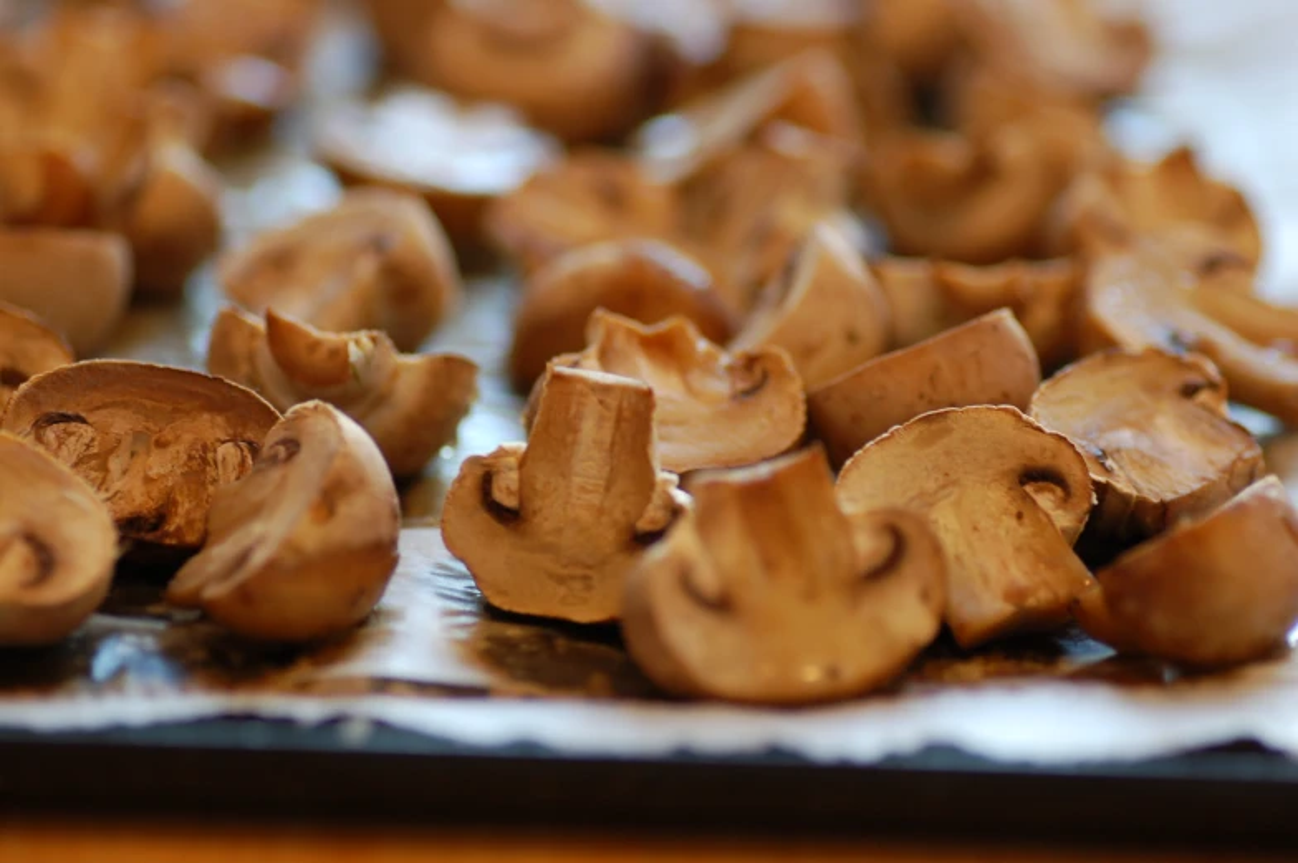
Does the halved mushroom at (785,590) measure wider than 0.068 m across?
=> Nope
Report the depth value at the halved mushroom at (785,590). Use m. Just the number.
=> 0.297
